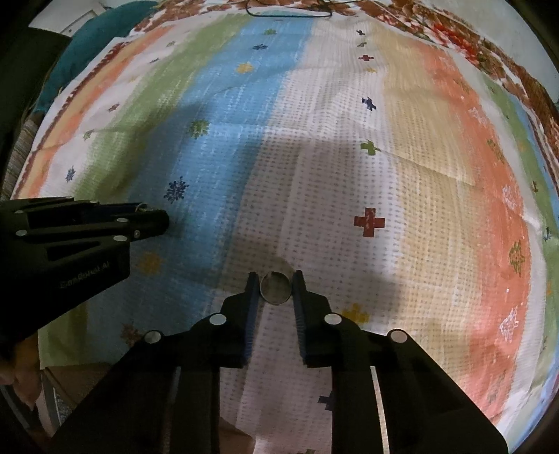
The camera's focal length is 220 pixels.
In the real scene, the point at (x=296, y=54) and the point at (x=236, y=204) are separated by 0.210 meters, point to point.
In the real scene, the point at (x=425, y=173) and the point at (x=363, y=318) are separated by 0.118 meters, point to point.
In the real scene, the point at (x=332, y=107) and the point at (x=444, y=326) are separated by 0.190 meters, point to point.
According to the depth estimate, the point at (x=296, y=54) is 0.198 meters from the camera.
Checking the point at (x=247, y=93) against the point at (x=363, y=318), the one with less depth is the point at (x=363, y=318).
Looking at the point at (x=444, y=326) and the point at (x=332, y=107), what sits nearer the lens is the point at (x=444, y=326).
